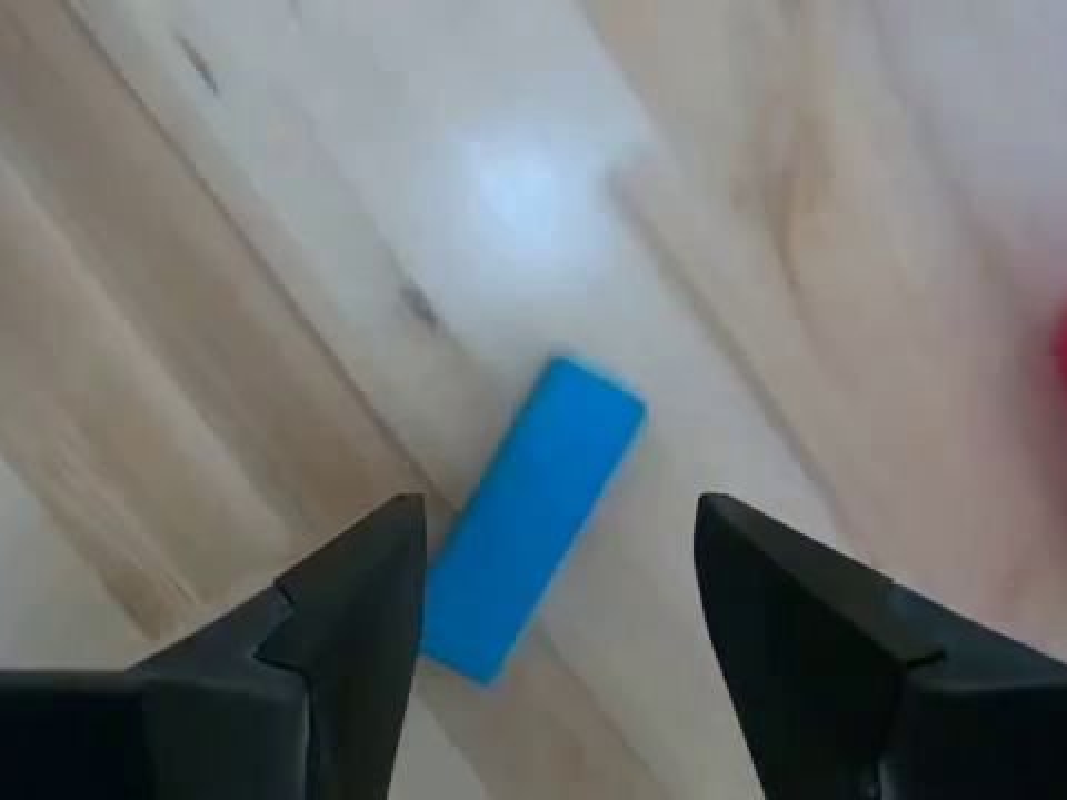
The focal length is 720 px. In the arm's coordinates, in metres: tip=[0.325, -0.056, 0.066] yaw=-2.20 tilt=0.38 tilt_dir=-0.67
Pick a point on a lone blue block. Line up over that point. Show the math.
Lone blue block: pixel (532, 516)
Spot straight below the gripper: (540, 489)
Gap right in the image ~ -0.002 m
Gap up in the image ~ -0.006 m
Image right, in the arm's axes = (cos(yaw), sin(yaw)) = (cos(-2.20), sin(-2.20)) = (-0.589, -0.808)
Image up, in the arm's axes = (-sin(yaw), cos(yaw)) = (0.808, -0.589)
Move = gap right * image right + gap up * image up = -0.002 * (-0.589, -0.808) + (-0.006) * (0.808, -0.589) = (-0.004, 0.005) m
Goal = tip + move = (0.325, -0.056) + (-0.004, 0.005) = (0.321, -0.051) m
Length of the move = sqrt((-0.004)**2 + 0.005**2) = 0.006 m
Lined up before moving (within 0.02 m)? 0.006 < 0.02, so yes
